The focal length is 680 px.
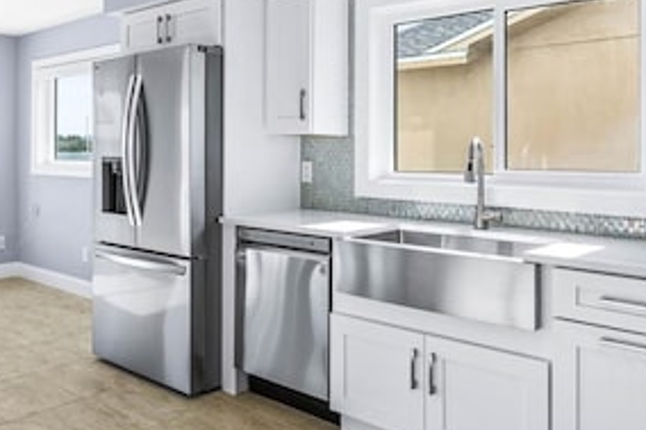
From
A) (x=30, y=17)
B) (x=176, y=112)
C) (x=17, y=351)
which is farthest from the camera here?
(x=30, y=17)

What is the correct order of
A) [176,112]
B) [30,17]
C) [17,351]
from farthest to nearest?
1. [30,17]
2. [17,351]
3. [176,112]

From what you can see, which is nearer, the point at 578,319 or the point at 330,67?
the point at 578,319

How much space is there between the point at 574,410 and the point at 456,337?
47cm

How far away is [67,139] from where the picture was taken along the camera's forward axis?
5946 mm

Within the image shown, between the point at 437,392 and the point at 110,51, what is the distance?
12.9 feet

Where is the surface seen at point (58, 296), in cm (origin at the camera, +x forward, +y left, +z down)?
(564, 225, 68)

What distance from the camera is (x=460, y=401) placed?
277cm

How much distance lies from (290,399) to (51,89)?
13.3ft

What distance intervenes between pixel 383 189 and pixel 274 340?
0.95 m

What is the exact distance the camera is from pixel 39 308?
17.2ft

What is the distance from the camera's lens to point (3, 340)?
14.5 feet

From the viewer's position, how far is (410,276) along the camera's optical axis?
281 centimetres

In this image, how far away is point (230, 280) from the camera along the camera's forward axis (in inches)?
141

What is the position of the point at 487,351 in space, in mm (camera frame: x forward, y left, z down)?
(2691, -592, 491)

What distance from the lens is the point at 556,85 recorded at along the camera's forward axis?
318 centimetres

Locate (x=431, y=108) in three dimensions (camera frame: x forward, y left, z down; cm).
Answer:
(359, -54, -57)

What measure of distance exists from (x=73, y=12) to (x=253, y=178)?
2.76 meters

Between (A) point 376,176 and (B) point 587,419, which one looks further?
(A) point 376,176

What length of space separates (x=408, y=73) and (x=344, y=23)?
17.3 inches

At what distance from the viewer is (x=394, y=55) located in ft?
12.1

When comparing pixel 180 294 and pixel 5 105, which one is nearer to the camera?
pixel 180 294

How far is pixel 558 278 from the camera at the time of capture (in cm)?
250
